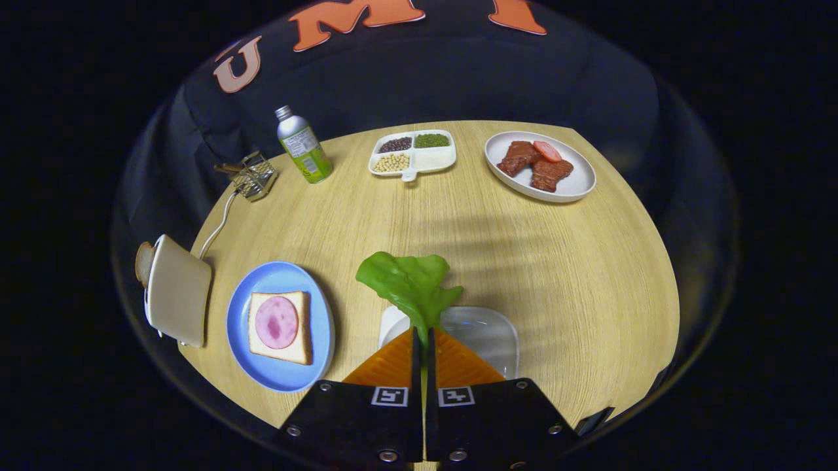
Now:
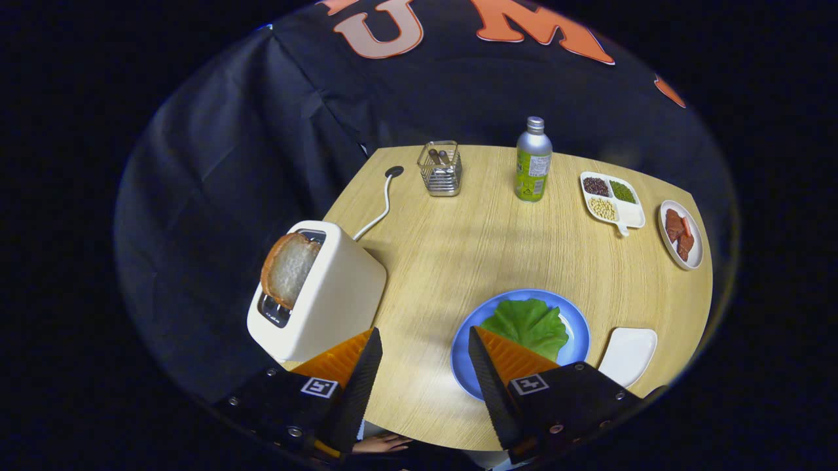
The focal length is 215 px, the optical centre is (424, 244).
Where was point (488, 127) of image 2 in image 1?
[317, 127]
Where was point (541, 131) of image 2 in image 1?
[288, 114]
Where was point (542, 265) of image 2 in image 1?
[305, 239]
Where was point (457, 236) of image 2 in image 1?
[253, 230]
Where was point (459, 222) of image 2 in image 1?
[259, 218]
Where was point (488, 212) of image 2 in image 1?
[280, 203]
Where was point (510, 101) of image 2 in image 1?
[326, 97]
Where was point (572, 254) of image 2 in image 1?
[339, 220]
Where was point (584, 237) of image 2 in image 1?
[361, 199]
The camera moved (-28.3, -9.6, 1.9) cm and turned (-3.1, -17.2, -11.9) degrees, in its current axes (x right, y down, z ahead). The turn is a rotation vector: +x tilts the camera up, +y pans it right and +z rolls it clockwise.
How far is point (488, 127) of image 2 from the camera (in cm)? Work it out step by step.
Match in image 1: (317, 127)
Lens distortion: too large to triangulate
Depth by eye ≈ 56.1 cm
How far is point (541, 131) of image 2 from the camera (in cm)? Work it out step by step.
Match in image 1: (288, 114)
Lens distortion: too large to triangulate
Depth by eye ≈ 25.9 cm
